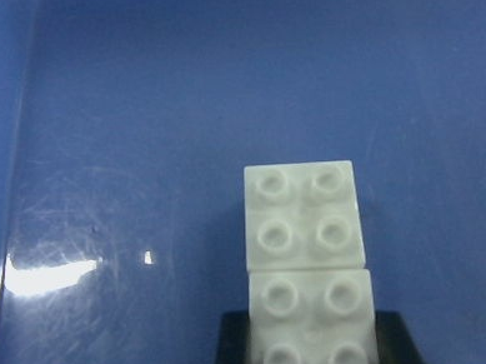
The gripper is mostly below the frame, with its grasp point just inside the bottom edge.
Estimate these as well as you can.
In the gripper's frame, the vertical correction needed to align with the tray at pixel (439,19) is 3.8 inches up.
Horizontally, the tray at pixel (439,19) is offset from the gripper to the right.
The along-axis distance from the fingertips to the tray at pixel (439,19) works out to 3.1 inches.
